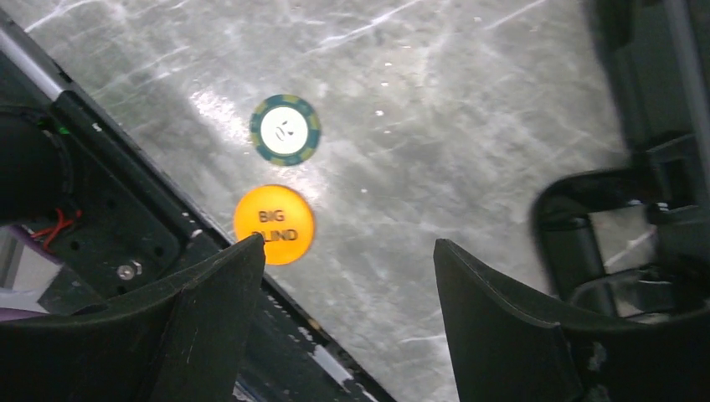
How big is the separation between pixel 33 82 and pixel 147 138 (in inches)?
3.05

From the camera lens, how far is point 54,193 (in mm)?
207

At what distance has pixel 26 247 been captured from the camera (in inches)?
9.57

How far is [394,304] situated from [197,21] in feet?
0.655

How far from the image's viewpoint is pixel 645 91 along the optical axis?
0.155 m

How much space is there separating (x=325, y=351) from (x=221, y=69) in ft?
0.601

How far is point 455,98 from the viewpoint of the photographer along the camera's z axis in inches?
7.66

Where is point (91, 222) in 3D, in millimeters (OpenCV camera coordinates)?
(-166, 14, 222)

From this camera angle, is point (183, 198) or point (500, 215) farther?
point (183, 198)

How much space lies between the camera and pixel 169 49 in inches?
8.12

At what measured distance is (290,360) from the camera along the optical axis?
237 millimetres

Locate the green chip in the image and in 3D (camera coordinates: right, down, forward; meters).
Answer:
(285, 128), at (-0.043, -0.040, 0.206)

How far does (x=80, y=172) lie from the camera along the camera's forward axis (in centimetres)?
21.6

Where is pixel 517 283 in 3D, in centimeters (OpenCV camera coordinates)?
(4.1, 2.2, 9.6)

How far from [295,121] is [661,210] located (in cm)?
17.8

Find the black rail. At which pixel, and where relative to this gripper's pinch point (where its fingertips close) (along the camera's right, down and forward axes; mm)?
(126,209), offset (-137, -12, 69)

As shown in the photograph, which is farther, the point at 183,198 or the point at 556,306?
the point at 183,198

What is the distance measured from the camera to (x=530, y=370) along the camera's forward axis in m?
0.064

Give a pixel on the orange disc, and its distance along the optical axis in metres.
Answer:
[274, 224], 0.217 metres

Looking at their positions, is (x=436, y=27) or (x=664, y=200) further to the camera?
(x=436, y=27)
